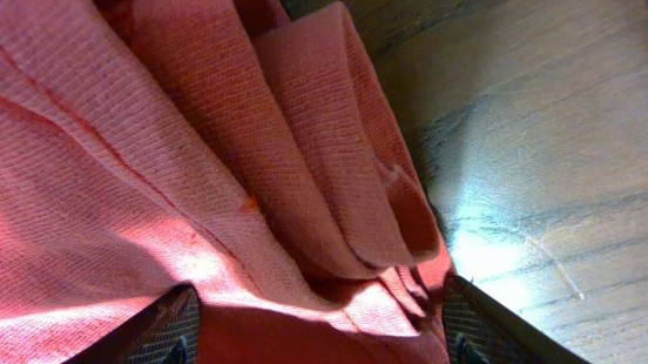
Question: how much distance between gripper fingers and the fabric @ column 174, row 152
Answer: It's 5.5 cm.

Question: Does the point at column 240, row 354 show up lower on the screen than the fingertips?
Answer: Yes.

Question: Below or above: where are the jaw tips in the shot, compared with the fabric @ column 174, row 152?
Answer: In the shot, the jaw tips are below the fabric @ column 174, row 152.

